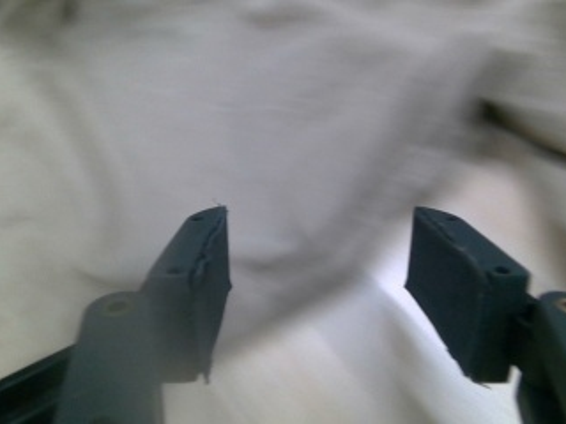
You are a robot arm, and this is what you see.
Operator: How far is the spot at x=363, y=25 from where the picture was taken? Round it.
Robot: It's roughly 20 cm from the lens.
Operator: From where this photo was taken, how far away is the spot at x=167, y=295? Round it.
Robot: It's 7 cm away.
Operator: What's the depth to the spot at x=287, y=135? Round it.
Robot: Close to 18 cm.
